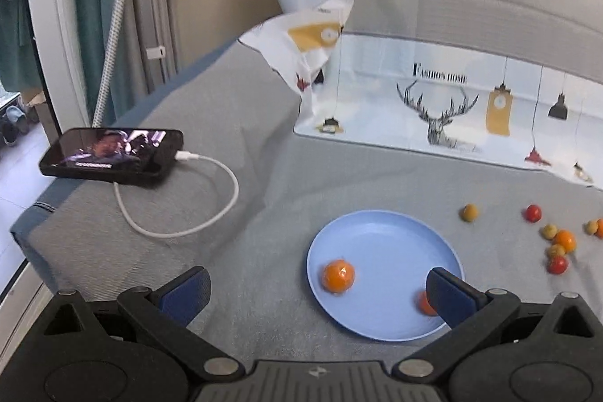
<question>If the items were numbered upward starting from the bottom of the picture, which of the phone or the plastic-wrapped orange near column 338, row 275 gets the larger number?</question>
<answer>the phone</answer>
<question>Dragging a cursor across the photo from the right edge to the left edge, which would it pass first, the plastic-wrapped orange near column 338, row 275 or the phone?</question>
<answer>the plastic-wrapped orange</answer>
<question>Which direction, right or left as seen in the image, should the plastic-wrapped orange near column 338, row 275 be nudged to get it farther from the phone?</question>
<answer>right</answer>
